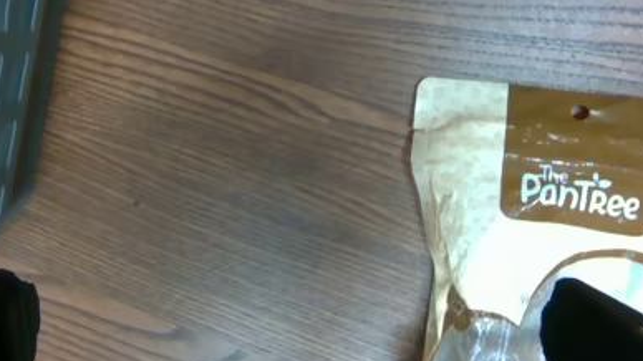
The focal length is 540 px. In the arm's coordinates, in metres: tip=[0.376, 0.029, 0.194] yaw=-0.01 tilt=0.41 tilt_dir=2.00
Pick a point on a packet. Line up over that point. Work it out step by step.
Packet: pixel (585, 186)
Going straight down, the gripper lands at: (349, 144)
Gap right in the image ≈ 0.110 m
Gap up in the image ≈ -0.011 m
Image right, in the arm's axes = (cos(yaw), sin(yaw)) = (cos(-0.01), sin(-0.01)) = (1.000, -0.010)
Image up, in the arm's axes = (-sin(yaw), cos(yaw)) = (0.010, 1.000)
Move = gap right × image right + gap up × image up = 0.110 × (1.000, -0.010) + (-0.011) × (0.010, 1.000) = (0.110, -0.012) m
Goal = tip + move = (0.376, 0.029) + (0.110, -0.012) = (0.486, 0.017) m
Length of the move = √(0.110² + (-0.012)²) = 0.111 m
Lined up before the move (within 0.02 m)? 0.111 ≥ 0.02, so no
